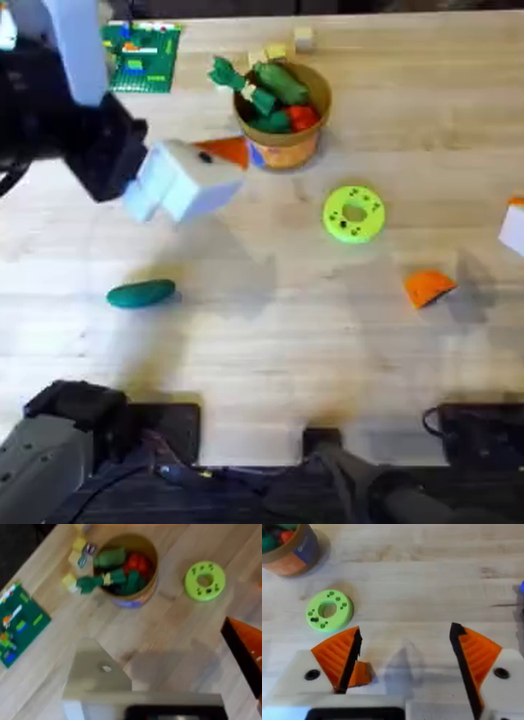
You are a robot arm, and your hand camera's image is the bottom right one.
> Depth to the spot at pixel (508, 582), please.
Along the camera's viewing axis, the spot at pixel (508, 582) is 39.4 centimeters out.
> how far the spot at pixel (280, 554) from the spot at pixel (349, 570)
The estimated distance from the spot at pixel (349, 570) to the spot at pixel (280, 554) is 13.2 centimeters.
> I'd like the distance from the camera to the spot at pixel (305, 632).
Measured from the camera, the spot at pixel (305, 632) is 41.4 centimeters away.
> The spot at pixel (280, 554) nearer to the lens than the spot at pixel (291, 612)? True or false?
True
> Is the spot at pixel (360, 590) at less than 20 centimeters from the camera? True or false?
False
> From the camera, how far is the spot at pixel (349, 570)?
The estimated depth of the spot at pixel (349, 570) from the camera is 44.6 centimeters.
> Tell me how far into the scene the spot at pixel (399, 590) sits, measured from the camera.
The spot at pixel (399, 590) is at a depth of 41.8 centimeters.
